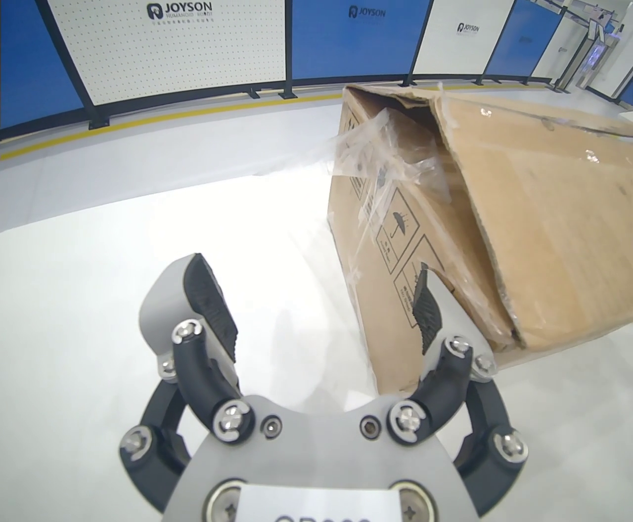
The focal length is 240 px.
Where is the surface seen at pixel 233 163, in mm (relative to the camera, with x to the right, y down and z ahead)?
(-537, -595, 1409)

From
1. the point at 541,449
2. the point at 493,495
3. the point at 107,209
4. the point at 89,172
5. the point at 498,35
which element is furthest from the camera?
the point at 498,35

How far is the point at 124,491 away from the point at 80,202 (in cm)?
151.9

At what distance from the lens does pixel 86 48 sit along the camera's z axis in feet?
4.08

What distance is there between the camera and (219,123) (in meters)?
1.67

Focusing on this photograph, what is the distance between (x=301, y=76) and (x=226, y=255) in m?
2.37

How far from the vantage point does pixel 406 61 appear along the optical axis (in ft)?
7.69

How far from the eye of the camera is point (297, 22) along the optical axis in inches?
66.97

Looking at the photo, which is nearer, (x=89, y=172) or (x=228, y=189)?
(x=228, y=189)

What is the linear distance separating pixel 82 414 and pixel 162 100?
220.2cm

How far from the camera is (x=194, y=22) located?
142.0cm

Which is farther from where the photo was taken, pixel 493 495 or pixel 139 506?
pixel 139 506

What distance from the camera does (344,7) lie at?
5.753 ft

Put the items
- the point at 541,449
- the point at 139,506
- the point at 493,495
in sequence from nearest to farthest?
the point at 493,495, the point at 139,506, the point at 541,449

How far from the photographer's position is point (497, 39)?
8.403 feet

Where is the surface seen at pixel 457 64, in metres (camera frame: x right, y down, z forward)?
(1.596, -2.346, 2.619)

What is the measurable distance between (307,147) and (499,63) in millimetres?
3312

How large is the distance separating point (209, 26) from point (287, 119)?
0.77 m

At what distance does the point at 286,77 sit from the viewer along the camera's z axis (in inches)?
76.49

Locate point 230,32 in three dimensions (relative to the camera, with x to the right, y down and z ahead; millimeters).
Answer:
(-649, -1614, 1551)

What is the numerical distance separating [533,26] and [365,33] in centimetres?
267.0

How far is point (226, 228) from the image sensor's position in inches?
12.06

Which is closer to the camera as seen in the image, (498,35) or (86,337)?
(86,337)
